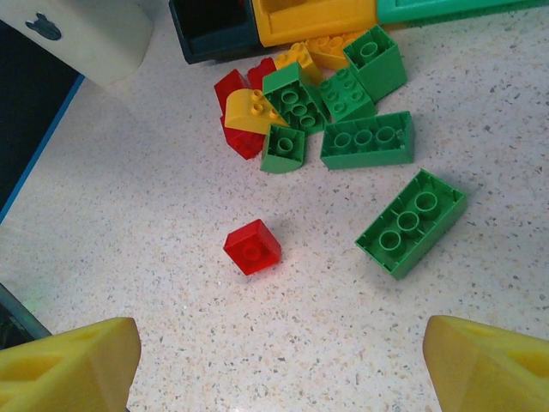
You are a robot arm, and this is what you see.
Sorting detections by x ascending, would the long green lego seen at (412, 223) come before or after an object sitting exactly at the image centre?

After

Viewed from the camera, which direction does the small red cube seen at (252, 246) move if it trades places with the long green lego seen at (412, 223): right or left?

Right

